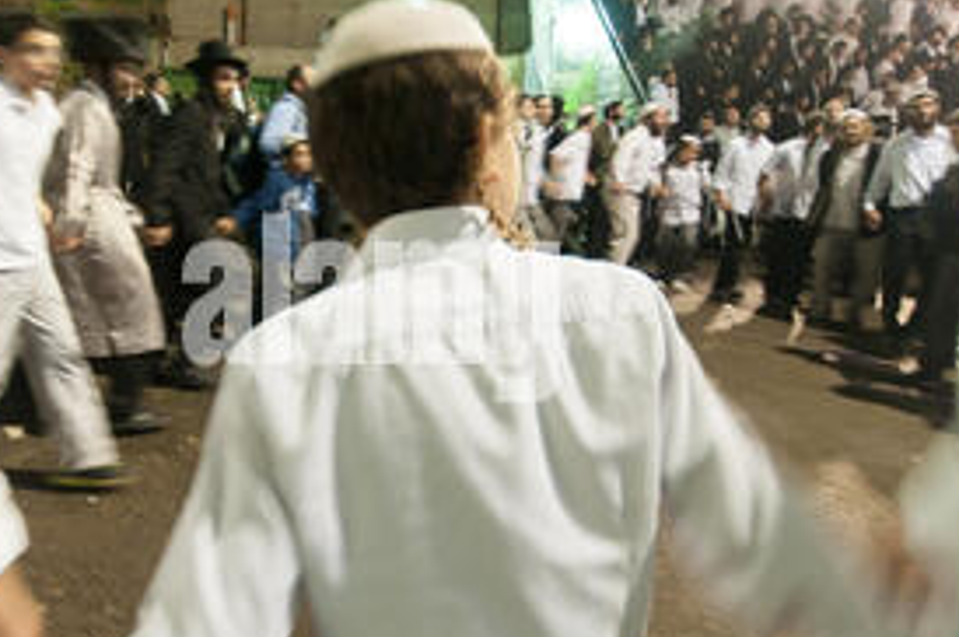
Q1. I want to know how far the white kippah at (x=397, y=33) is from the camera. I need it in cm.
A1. Approx. 117.5 centimetres

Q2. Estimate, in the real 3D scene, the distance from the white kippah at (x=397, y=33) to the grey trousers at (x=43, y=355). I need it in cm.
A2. Approx. 273.4 centimetres

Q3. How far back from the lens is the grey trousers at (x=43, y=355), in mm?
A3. Approx. 3703 millimetres

